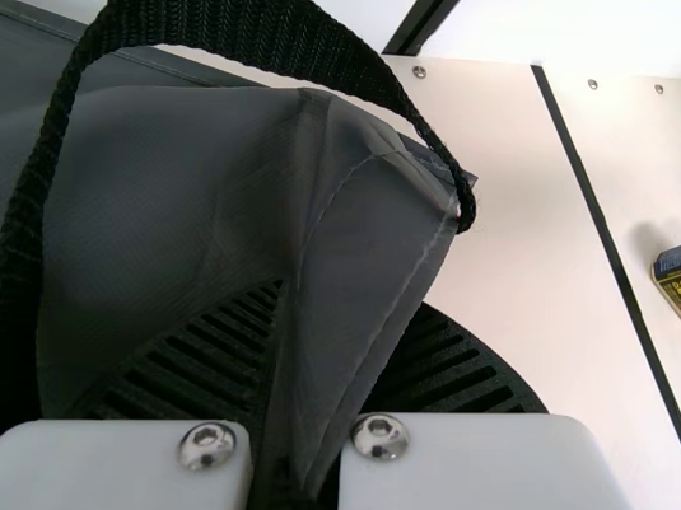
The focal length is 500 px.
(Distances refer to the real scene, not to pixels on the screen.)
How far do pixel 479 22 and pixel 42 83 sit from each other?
13.95 inches

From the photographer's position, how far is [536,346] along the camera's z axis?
411 mm

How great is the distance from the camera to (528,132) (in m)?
0.490

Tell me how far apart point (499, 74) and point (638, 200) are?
21.1 centimetres

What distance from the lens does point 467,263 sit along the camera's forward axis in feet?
1.335

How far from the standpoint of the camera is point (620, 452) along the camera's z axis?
1.355 ft

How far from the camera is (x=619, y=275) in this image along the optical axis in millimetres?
482

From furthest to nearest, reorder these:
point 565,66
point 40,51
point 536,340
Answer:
point 565,66, point 536,340, point 40,51

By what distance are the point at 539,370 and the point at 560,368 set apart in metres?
0.025

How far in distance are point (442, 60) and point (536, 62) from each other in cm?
13.2

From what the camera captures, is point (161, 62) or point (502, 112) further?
point (502, 112)

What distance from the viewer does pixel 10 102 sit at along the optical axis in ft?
0.777

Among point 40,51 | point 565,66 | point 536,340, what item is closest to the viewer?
point 40,51

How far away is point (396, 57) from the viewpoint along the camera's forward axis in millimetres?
447

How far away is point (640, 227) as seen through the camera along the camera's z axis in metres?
0.522

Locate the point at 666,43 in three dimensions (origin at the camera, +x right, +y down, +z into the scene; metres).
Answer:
(0.386, -0.250, 0.564)

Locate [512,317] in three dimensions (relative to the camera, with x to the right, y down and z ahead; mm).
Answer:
(143, 52, 409)

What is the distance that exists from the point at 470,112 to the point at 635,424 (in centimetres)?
31.9

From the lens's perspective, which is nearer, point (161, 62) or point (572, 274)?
point (161, 62)

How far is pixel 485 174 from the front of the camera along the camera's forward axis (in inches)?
17.58

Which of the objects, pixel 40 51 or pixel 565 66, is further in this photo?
pixel 565 66

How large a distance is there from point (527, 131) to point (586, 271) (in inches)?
5.89

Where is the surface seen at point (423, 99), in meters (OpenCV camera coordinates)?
(0.075, -0.140, 0.443)
